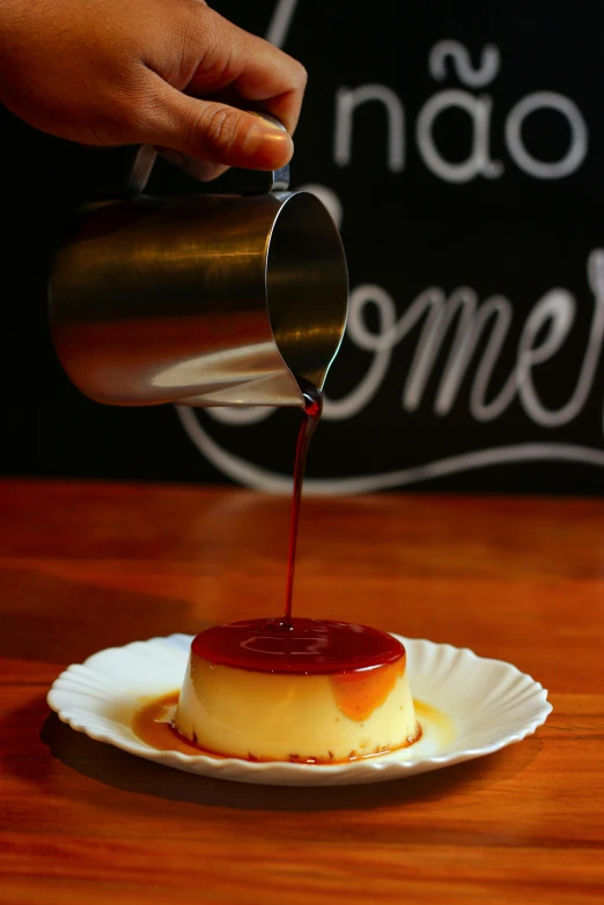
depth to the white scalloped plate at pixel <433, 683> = 0.682m
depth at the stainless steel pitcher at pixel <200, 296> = 0.642m
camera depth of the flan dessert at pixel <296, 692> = 0.609m
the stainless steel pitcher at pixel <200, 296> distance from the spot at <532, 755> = 0.210m
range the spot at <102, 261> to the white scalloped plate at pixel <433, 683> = 0.214m
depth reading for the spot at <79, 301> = 0.670m
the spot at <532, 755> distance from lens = 0.610m
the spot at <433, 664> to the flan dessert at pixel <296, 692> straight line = 0.105m
